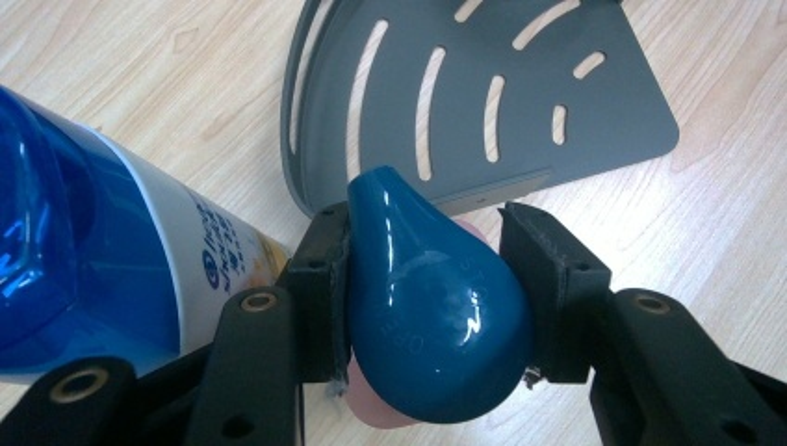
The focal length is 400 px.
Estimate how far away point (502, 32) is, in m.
0.247
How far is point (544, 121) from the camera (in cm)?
23.4
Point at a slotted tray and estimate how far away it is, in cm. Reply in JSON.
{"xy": [619, 125], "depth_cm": 23.4}
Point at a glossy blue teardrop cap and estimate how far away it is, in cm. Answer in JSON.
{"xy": [440, 320], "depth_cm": 8.0}
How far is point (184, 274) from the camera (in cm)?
8.8
